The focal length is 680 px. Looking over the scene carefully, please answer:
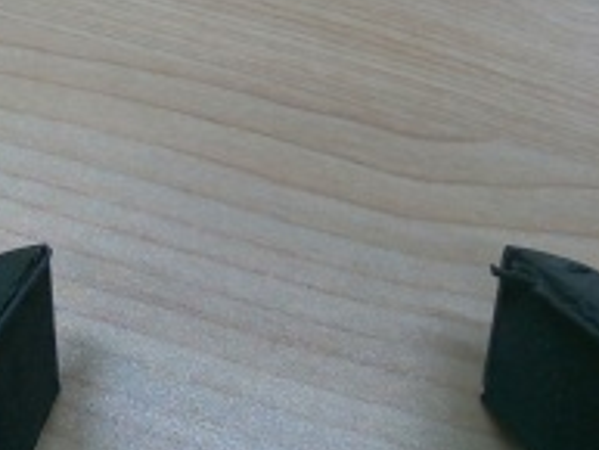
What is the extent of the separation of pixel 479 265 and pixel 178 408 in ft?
0.186

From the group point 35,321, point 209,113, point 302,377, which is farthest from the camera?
point 209,113

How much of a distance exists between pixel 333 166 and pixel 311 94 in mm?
18

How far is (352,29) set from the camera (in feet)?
0.482

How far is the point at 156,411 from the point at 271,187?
0.045 m

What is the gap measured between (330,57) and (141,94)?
4.0cm

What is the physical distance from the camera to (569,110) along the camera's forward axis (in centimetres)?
14.1

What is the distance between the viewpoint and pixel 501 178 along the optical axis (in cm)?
13.0

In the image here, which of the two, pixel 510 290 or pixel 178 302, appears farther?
pixel 178 302

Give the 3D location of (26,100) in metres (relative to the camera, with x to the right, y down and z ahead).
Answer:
(-0.054, -0.025, 0.129)

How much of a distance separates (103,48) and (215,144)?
0.034 m

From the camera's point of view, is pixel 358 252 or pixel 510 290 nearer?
pixel 510 290

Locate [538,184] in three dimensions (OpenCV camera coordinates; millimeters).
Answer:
(43, -7, 130)

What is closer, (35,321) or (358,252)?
(35,321)

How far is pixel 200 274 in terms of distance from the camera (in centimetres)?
11.4

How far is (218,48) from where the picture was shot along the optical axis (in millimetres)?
141

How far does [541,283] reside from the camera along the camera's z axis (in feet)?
0.276

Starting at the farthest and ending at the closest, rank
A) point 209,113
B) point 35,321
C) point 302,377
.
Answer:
point 209,113 → point 302,377 → point 35,321

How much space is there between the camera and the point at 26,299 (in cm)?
7.7

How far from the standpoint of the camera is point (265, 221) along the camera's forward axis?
0.120 metres

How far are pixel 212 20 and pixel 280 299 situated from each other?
0.218 ft

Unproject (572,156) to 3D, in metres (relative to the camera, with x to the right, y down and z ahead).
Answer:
(0.051, -0.013, 0.134)

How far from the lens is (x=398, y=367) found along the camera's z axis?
0.359ft
